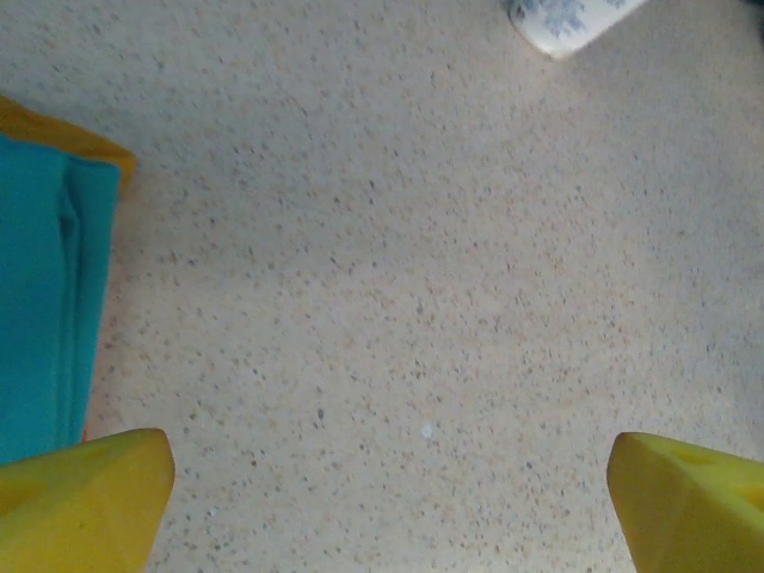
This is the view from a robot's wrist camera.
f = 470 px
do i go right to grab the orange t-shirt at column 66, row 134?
no
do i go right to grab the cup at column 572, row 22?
yes
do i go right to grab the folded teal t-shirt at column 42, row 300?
no
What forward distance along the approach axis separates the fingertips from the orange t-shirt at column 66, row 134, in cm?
16.2 cm or so.
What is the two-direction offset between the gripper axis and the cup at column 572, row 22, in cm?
Go 13.3 cm right and 9.2 cm up.
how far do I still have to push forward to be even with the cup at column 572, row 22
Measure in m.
Around 0.324 m forward.
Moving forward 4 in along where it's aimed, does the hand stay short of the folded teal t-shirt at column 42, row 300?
no
